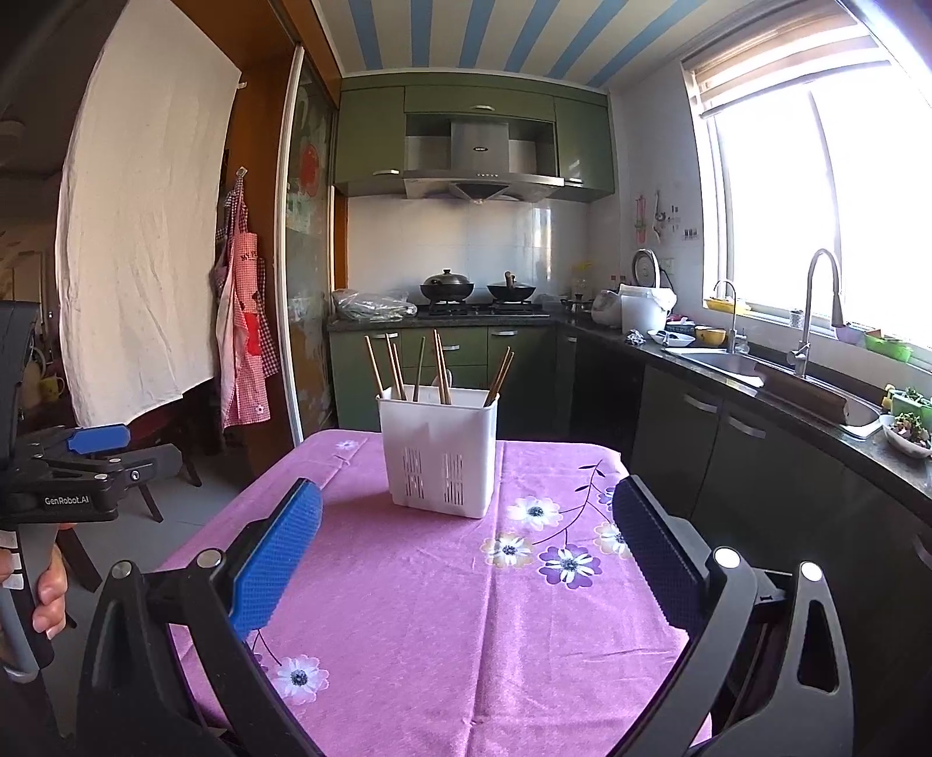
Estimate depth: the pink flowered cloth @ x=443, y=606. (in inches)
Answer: The range from the camera to the pink flowered cloth @ x=443, y=606 is 12.0 inches.
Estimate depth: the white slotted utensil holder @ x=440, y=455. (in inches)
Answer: The range from the camera to the white slotted utensil holder @ x=440, y=455 is 16.8 inches.
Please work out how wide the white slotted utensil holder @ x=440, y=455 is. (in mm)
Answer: The real-world width of the white slotted utensil holder @ x=440, y=455 is close to 141 millimeters.
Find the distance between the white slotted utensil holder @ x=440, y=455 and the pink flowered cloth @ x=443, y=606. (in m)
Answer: The real-world distance between the white slotted utensil holder @ x=440, y=455 and the pink flowered cloth @ x=443, y=606 is approximately 0.181 meters.
